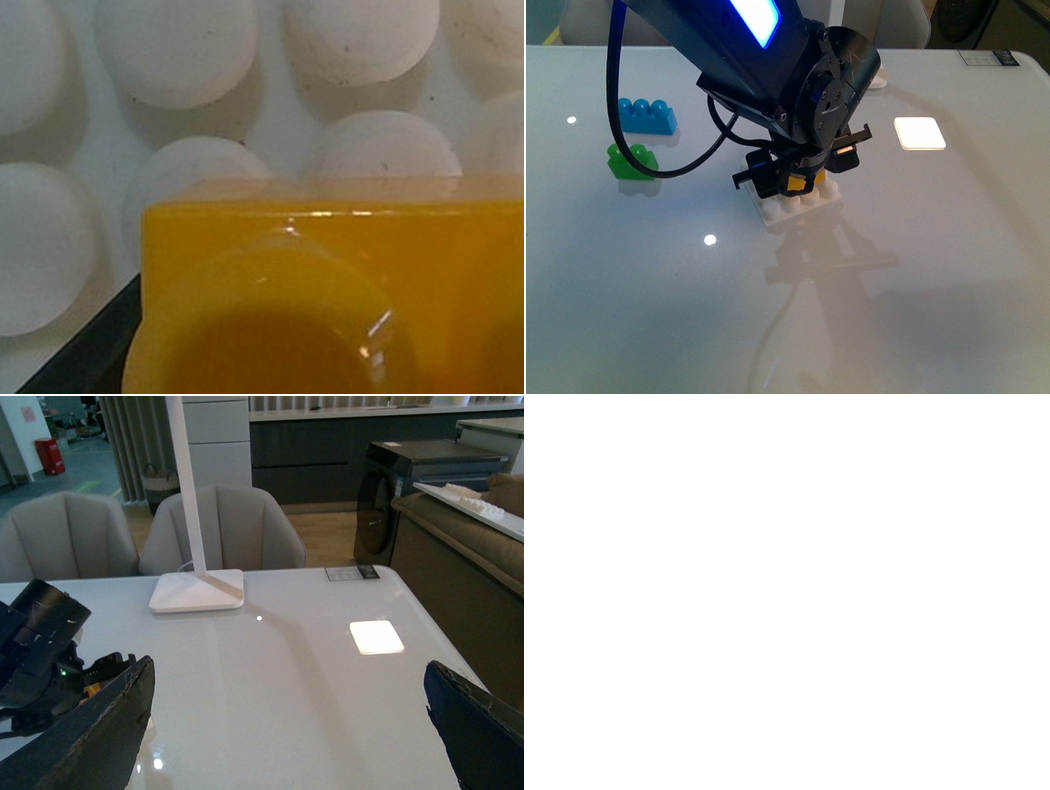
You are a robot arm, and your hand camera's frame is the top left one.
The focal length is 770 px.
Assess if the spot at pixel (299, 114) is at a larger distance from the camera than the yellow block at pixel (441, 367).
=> Yep.
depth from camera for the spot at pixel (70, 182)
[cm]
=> 13.1 centimeters.
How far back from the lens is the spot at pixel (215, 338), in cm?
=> 6.4 centimeters.
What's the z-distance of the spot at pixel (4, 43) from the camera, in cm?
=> 12.1 centimeters.
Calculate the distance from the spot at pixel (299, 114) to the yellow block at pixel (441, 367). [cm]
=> 7.0 centimeters.
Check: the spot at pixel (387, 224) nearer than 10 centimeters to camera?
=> Yep.
